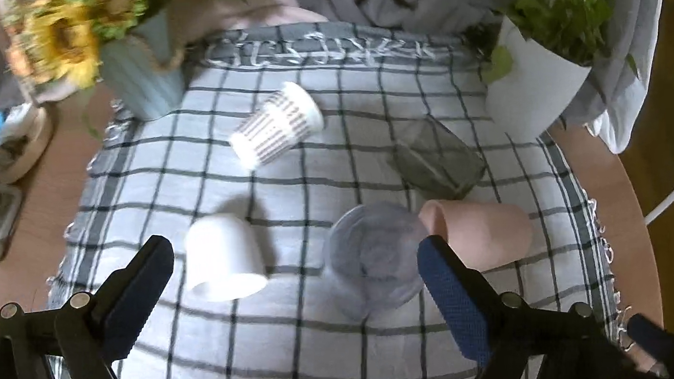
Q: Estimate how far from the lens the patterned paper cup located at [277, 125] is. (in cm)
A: About 31.7 cm from the camera.
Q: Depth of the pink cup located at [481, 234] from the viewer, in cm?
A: Somewhere near 20.8 cm.
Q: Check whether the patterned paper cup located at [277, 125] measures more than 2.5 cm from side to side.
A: yes
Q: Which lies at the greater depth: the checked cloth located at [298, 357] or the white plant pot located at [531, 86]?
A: The white plant pot, I'd say.
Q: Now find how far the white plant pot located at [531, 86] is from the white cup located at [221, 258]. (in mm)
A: Roughly 388 mm.
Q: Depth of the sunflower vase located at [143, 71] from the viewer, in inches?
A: Maybe 13.4 in.
